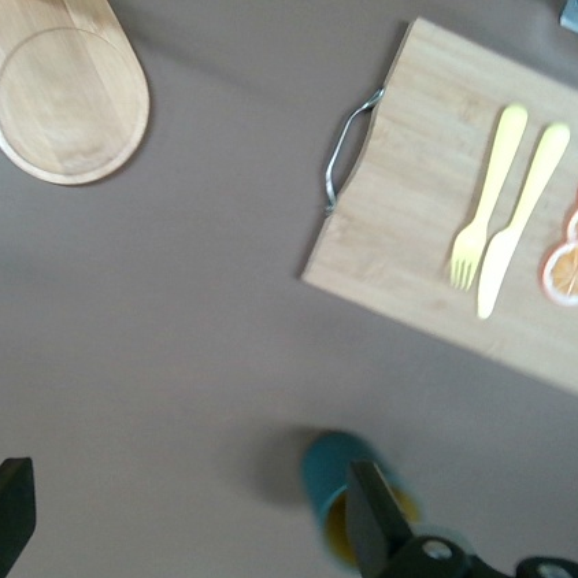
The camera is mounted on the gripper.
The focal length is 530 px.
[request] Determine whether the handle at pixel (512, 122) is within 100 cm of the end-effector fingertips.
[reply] Yep.
